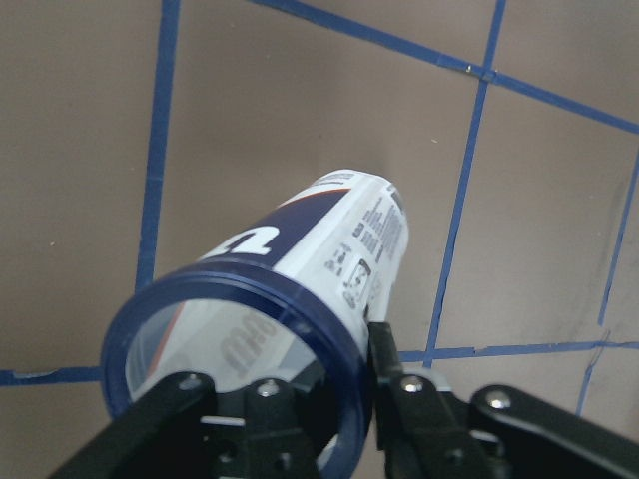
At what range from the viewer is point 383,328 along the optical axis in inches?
5.98

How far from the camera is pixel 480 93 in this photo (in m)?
0.376

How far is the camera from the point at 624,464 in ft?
0.279

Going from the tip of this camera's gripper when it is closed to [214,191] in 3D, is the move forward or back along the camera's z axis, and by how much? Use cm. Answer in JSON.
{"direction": "forward", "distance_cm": 13.3}

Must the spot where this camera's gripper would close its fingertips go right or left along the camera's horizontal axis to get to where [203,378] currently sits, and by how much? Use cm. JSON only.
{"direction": "left", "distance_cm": 4.1}

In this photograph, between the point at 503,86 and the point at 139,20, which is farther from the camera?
the point at 503,86

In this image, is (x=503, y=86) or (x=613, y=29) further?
(x=613, y=29)

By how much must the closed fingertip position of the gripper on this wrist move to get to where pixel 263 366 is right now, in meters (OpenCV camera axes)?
(-0.038, 0.014, 0.033)

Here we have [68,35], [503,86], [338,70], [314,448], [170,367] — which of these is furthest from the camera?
[503,86]

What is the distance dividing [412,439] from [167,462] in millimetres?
49

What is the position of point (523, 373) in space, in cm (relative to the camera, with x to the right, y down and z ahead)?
(19.9, 13.8, 47.4)

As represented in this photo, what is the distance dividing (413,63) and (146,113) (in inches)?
7.53

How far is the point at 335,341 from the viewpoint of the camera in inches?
4.94

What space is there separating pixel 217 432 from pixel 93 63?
224 mm

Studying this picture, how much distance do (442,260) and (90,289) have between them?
26.4 cm

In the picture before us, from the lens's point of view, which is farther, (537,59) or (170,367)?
(537,59)

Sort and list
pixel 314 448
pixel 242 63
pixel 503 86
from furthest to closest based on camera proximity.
pixel 503 86 → pixel 242 63 → pixel 314 448

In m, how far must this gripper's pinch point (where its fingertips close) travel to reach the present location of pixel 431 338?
0.261

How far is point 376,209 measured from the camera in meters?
0.221

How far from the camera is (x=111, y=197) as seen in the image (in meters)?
0.265

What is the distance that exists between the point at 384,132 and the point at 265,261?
0.743 ft

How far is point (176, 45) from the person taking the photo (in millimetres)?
265

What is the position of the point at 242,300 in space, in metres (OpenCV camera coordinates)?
(-0.023, 0.017, 0.126)

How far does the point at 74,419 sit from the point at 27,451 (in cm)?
2.9

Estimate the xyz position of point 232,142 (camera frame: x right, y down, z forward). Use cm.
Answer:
(-5.9, -6.0, 29.1)

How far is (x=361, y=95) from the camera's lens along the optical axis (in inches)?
12.85

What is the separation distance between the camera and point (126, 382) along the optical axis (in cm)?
14.5
